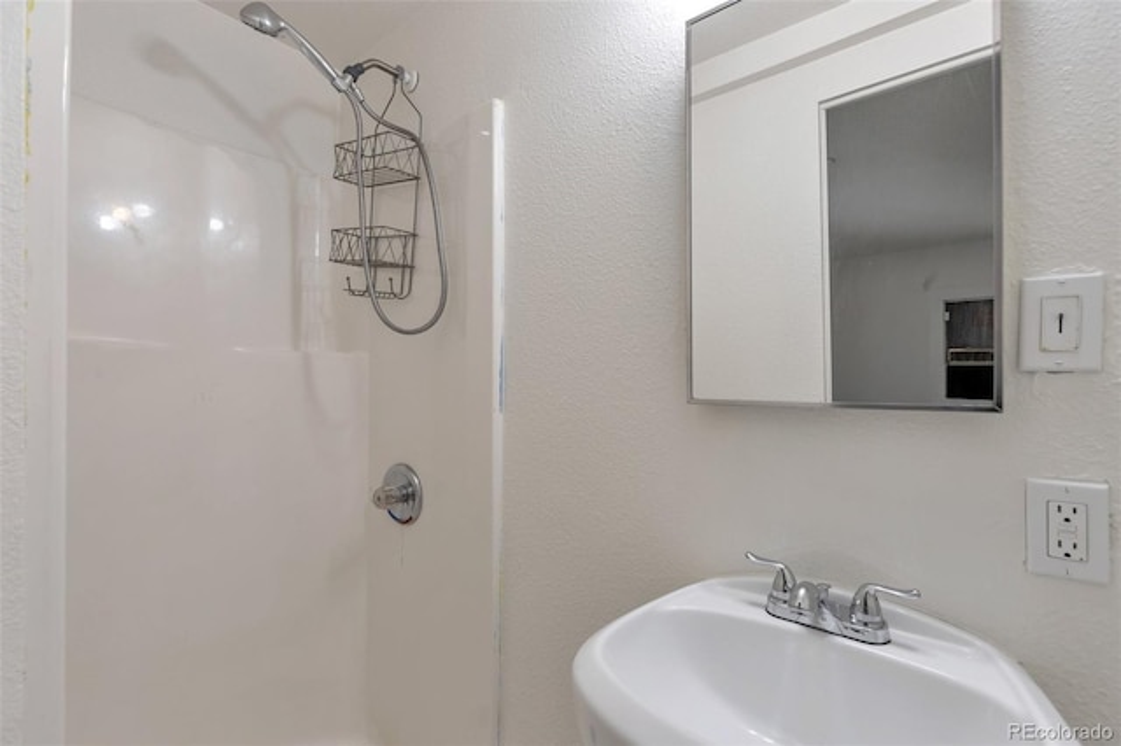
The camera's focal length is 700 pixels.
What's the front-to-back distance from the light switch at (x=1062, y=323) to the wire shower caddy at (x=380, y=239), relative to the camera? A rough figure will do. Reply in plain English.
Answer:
Taking the light switch at (x=1062, y=323) as the reference, the wire shower caddy at (x=380, y=239) is farther away by 0.82 m.
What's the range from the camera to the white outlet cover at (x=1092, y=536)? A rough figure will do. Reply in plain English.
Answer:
Looking through the camera, the white outlet cover at (x=1092, y=536) is about 0.78 m away.
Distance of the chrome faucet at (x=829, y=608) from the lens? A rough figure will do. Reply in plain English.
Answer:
Seen from the camera, the chrome faucet at (x=829, y=608) lies at a depth of 0.91 m.
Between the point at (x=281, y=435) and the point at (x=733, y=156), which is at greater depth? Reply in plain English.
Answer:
In terms of distance to the camera, between the point at (x=281, y=435) and the point at (x=733, y=156) the larger belongs to the point at (x=281, y=435).
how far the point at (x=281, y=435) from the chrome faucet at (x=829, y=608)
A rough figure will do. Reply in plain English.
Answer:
The 3D distance between the point at (x=281, y=435) and the chrome faucet at (x=829, y=608) comes to 1.20 m.
